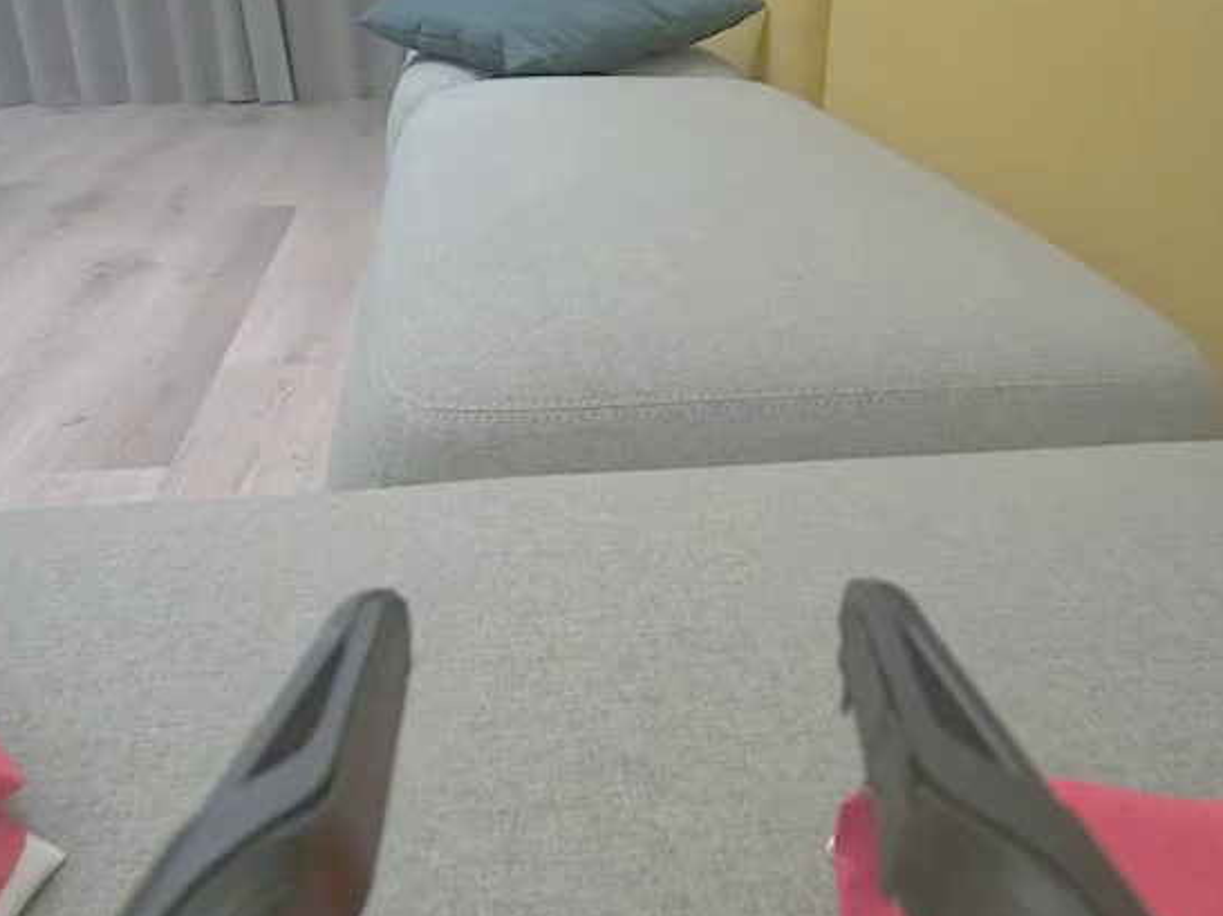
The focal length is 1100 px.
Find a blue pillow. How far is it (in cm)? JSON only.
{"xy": [583, 10], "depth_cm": 160.9}
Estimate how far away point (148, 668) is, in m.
0.337
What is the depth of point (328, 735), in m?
0.083
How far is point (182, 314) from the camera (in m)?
1.720
